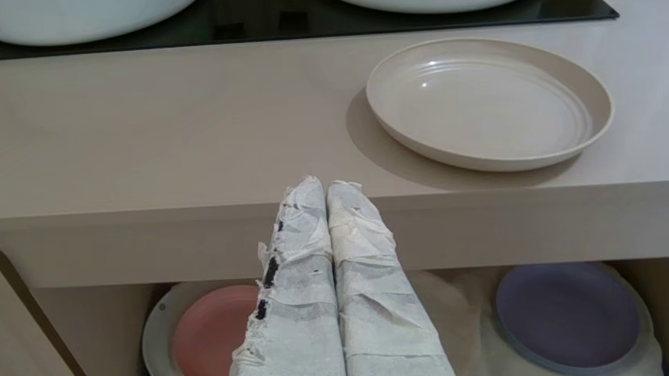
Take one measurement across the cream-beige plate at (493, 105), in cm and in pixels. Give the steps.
Real size ≈ 19.7 cm
Edges: (367, 94), (612, 116)
Size in pixels = √((612 - 367)² + (116 - 94)²) = 246 px
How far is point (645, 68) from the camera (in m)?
0.498
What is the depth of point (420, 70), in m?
0.511
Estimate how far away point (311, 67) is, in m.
0.536
